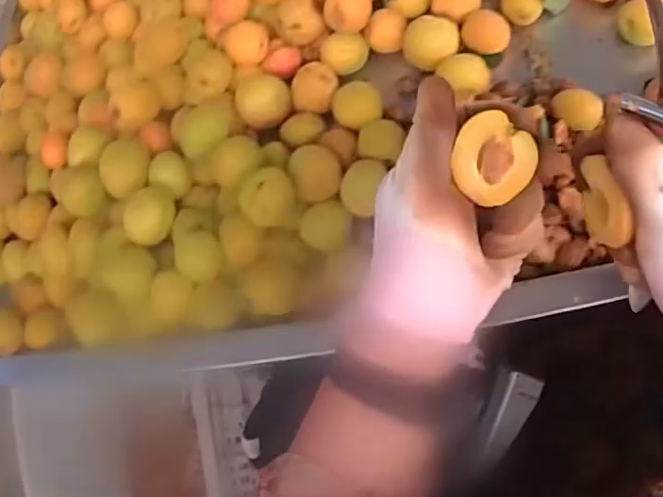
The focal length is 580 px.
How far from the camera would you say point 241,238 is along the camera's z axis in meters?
0.44

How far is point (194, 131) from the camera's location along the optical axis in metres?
0.49

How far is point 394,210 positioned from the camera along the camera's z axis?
28.2cm

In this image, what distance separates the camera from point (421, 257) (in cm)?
27.9

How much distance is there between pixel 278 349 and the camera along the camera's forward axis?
439mm

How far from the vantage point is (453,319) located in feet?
0.96
